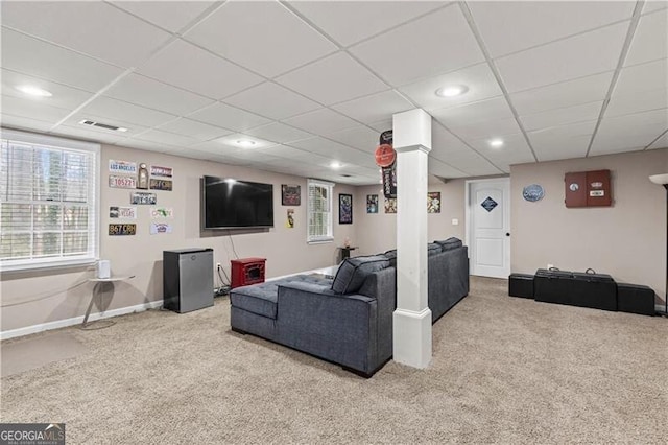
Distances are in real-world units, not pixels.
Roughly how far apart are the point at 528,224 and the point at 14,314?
7342 mm

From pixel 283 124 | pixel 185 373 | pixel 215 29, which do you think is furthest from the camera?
pixel 283 124

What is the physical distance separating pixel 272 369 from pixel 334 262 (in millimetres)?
5475

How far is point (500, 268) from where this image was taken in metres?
6.92

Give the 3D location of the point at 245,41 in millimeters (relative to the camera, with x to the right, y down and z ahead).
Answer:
(-493, -1013, 1782)

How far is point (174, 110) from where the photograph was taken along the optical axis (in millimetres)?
2908

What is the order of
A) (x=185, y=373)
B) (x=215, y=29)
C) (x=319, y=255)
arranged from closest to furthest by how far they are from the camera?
(x=215, y=29) < (x=185, y=373) < (x=319, y=255)

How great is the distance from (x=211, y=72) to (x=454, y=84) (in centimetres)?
173

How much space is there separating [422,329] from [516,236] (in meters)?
3.92

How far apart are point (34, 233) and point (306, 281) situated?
10.5 ft

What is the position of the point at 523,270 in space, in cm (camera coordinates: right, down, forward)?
(337, 84, 566)

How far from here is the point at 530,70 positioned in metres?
2.12

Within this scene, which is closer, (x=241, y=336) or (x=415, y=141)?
(x=415, y=141)

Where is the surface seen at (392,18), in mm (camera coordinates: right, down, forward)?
(291, -1008, 1574)

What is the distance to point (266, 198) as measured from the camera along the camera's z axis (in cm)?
613

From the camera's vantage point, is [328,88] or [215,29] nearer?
[215,29]

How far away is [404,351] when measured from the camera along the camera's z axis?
2.83 metres

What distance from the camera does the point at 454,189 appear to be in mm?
7473

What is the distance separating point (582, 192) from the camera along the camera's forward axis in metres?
5.07

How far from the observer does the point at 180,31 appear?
170cm

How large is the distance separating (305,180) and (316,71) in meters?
5.12

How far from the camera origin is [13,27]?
166cm

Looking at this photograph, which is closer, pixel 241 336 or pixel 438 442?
pixel 438 442
